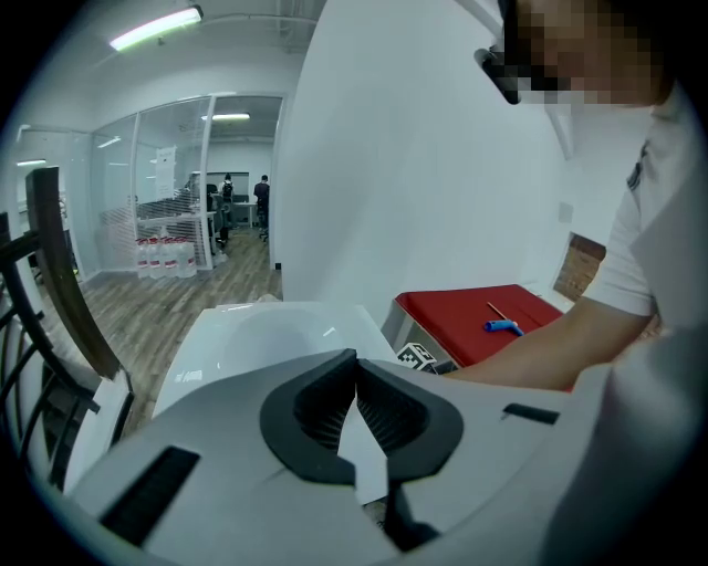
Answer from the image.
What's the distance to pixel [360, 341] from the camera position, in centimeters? 24.3 cm
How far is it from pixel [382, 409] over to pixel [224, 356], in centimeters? 18.8 cm
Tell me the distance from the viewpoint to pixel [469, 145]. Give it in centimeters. 42.0 cm
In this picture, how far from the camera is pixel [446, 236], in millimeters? 552 mm
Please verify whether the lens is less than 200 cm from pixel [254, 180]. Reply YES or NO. NO
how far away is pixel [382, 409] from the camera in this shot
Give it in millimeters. 77 mm
